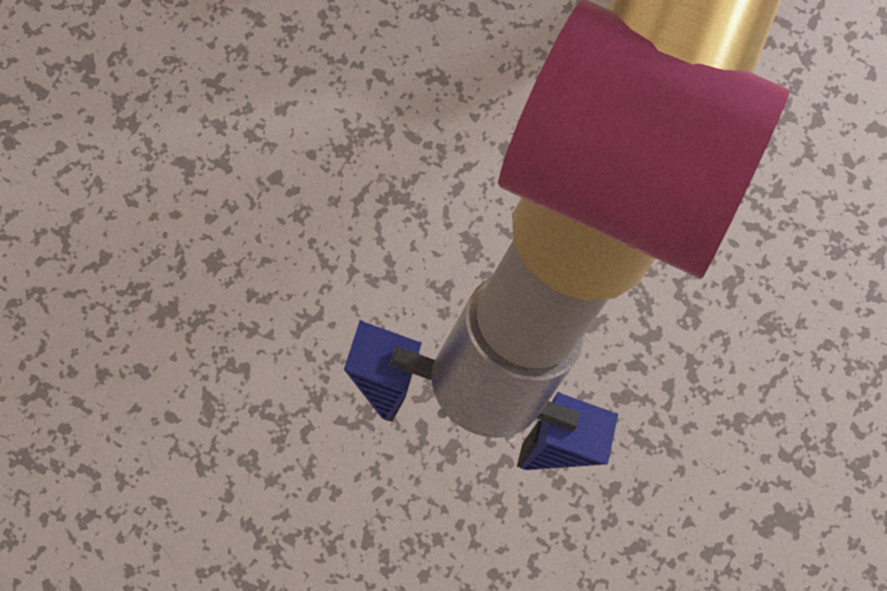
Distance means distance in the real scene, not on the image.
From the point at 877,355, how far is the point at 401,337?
0.544m

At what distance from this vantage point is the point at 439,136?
129.6 cm

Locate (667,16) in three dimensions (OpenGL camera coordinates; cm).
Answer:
(8.2, 10.2, -63.3)

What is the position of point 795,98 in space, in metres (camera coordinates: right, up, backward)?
(0.265, 0.148, -1.304)

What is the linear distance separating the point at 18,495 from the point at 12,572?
0.054 meters

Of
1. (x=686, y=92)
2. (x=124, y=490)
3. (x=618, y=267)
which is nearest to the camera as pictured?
(x=686, y=92)

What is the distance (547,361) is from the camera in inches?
29.70

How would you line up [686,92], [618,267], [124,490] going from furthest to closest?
1. [124,490]
2. [618,267]
3. [686,92]

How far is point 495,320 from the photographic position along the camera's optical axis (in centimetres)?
74.6

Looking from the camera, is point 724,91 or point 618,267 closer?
point 724,91

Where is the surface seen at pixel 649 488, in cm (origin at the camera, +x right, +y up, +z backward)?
(14.6, -13.7, -123.3)

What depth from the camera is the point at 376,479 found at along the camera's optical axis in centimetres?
123.4

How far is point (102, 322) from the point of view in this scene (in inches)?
49.64

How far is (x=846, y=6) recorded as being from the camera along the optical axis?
1322 millimetres

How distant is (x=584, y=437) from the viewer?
0.829 m

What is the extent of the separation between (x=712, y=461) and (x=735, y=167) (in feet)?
2.140

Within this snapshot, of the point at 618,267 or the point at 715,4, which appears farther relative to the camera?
the point at 618,267

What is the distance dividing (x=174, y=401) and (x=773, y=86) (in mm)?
702

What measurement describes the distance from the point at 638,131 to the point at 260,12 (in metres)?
0.750

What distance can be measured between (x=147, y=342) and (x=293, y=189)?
155 millimetres

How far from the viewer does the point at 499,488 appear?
1233mm

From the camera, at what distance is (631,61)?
0.624 meters
